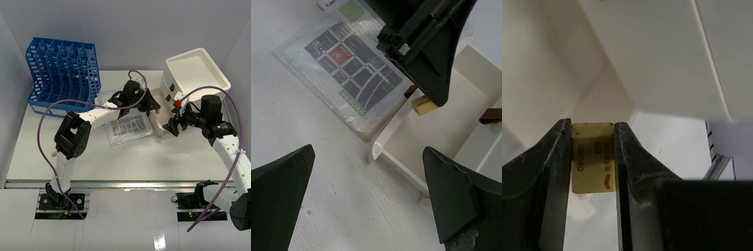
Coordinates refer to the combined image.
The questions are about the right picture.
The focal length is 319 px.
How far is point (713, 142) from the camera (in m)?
0.651
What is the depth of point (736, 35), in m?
0.170
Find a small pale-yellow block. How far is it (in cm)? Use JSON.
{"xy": [593, 168], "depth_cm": 14.6}
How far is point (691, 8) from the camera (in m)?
0.173
